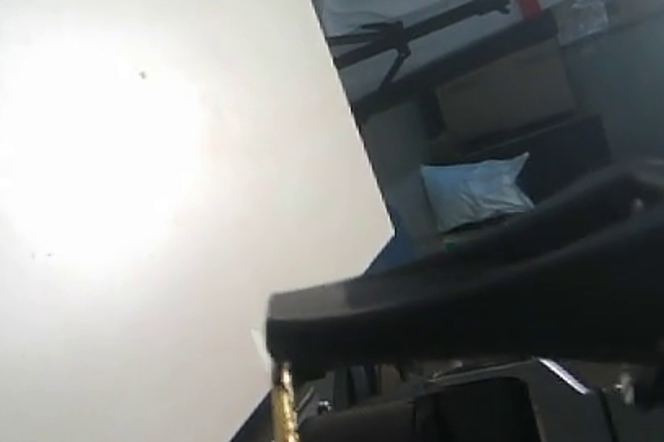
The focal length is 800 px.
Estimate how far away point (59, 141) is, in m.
0.43
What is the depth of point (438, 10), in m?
2.00
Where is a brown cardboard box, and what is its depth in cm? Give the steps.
Pixel: (517, 90)
Endpoints: (443, 112), (564, 75)
Size in the image = √((564 − 443)² + (112 − 75)²) = 127 px
Physical size ≈ 51.4 cm
Distance from the camera = focal length × physical size ÷ size in the image = 800 × 51.4 ÷ 127 = 323.8 cm
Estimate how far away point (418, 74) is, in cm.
214.0
